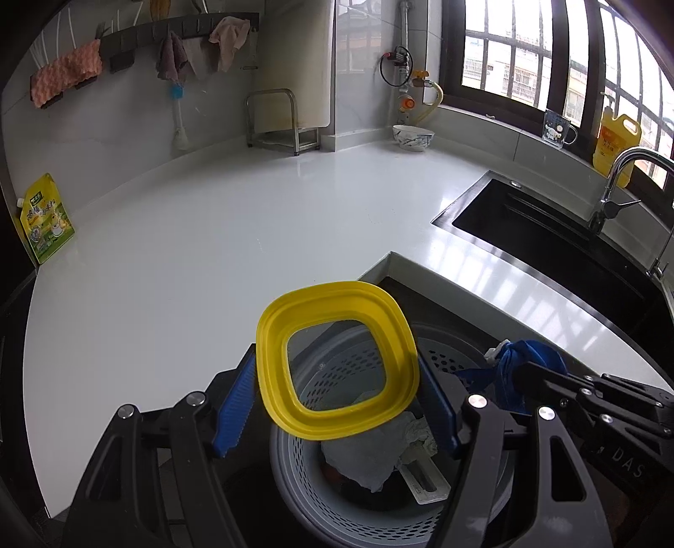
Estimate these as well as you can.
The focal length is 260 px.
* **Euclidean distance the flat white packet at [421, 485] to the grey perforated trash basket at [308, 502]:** 7 in
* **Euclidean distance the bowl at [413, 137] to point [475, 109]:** 12 in
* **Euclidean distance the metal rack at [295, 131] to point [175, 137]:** 12 in
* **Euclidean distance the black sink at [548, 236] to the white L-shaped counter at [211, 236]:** 29 in
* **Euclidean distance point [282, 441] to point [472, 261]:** 11 in
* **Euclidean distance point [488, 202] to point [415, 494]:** 24 in
